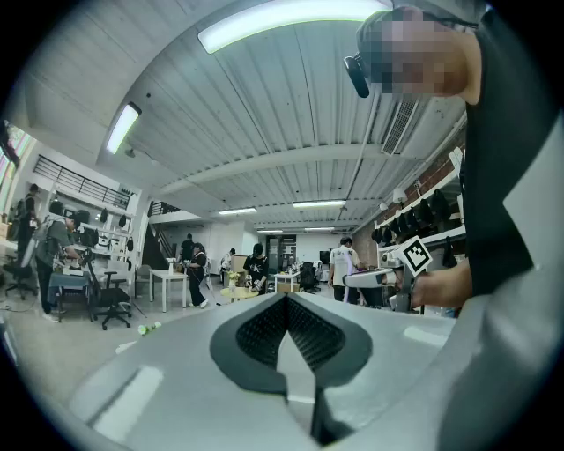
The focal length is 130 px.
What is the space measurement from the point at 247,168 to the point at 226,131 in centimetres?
67.7

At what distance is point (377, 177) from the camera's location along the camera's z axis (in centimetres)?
239.1

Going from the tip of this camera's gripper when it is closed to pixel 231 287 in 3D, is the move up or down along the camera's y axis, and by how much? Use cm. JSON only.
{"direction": "down", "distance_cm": 82.4}

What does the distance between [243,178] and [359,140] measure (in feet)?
7.344

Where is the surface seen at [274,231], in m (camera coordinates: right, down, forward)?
(-0.341, 0.172, 4.968)

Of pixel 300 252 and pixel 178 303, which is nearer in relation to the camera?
pixel 178 303

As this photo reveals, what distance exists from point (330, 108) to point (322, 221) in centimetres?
408.7

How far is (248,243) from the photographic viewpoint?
15.892 feet

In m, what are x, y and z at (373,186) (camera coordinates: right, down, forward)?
(2.114, -0.956, 2.734)

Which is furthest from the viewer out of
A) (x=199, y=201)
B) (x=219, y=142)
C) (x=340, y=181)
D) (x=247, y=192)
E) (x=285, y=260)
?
(x=285, y=260)

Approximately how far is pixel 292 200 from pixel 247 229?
7.100 ft

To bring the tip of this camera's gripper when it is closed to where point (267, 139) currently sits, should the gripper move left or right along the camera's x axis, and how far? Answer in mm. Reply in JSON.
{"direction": "left", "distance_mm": 240}

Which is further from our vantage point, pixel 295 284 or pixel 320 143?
pixel 295 284

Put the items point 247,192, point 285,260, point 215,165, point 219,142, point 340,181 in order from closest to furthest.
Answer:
point 219,142 < point 215,165 < point 340,181 < point 247,192 < point 285,260

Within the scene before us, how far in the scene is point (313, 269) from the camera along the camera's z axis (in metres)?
3.846

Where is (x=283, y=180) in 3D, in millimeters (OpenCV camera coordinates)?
(-6, -972, 2685)

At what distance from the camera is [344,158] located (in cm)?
176.1

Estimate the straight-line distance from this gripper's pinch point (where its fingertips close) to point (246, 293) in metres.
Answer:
1.981

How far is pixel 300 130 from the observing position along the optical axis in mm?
1560

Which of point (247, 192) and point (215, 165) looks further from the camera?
point (247, 192)

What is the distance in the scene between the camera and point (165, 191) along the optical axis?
2.720 meters

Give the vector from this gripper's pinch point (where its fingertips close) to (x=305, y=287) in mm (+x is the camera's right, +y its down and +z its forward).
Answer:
(659, 1822, 3744)

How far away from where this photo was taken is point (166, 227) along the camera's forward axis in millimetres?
5055

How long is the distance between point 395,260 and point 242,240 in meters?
4.699

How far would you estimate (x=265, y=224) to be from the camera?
16.924 ft

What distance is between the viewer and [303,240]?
197.91 inches

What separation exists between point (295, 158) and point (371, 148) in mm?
1135
